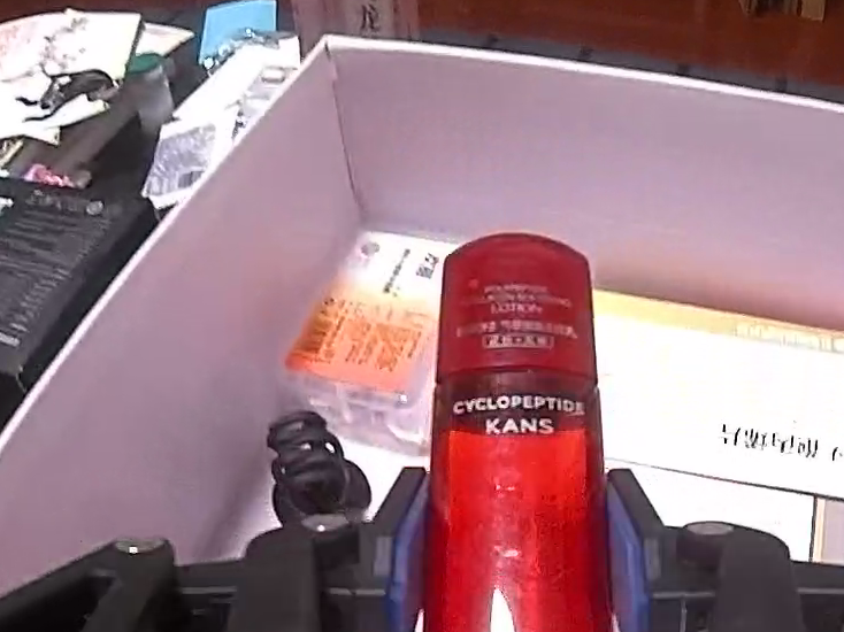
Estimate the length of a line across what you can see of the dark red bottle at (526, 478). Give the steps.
Real size: about 2.8 cm
Opposite edges: (430, 478), (603, 478)
Apparent size = 603 - 430 = 173 px
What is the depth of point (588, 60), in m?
0.50
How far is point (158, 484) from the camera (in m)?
0.22
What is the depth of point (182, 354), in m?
0.23
